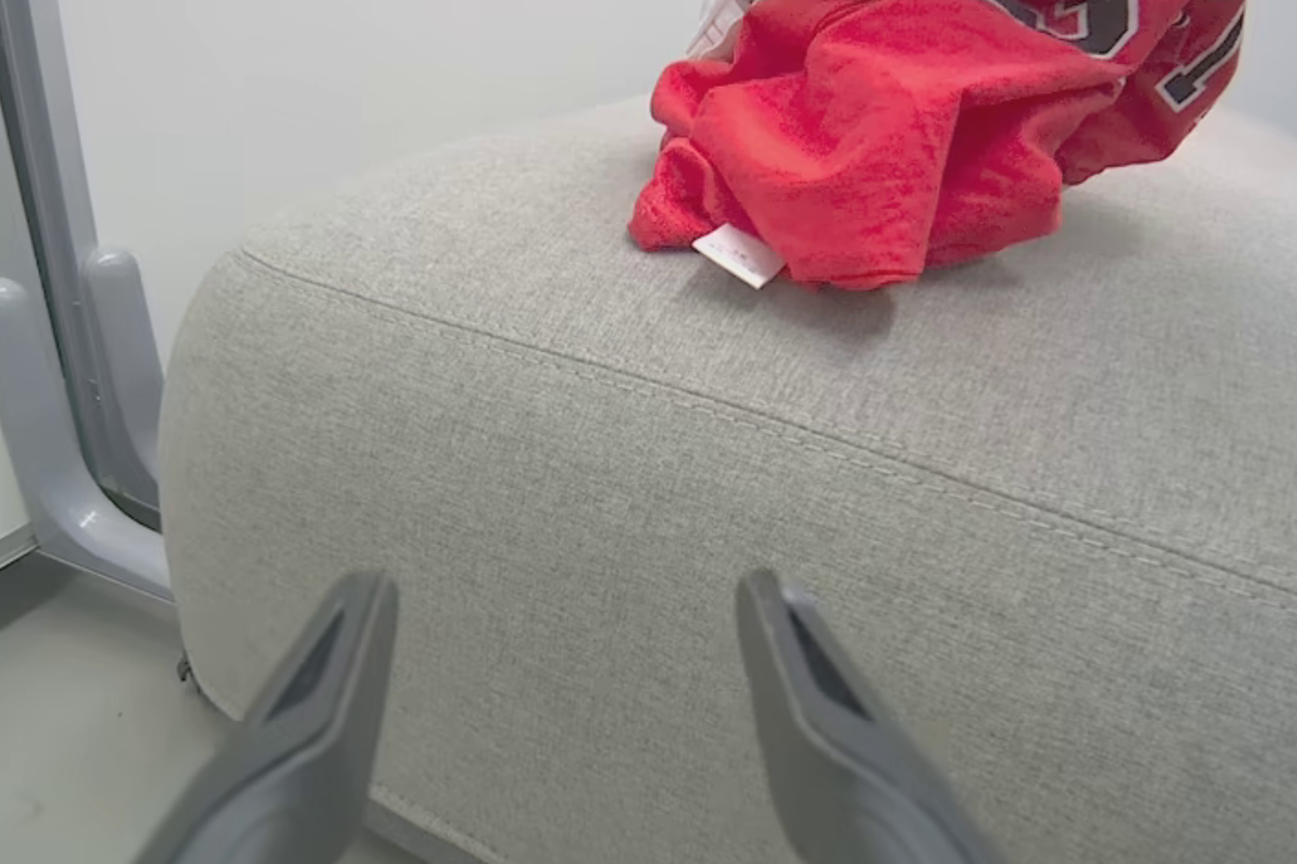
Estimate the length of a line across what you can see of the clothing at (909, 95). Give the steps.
True size ≈ 20.3 cm
Edges: (652, 95), (1222, 95)
Apparent size = 1222 − 652 = 570 px
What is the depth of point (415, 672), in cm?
33.9
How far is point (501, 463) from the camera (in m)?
0.287
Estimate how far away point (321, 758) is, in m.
0.078
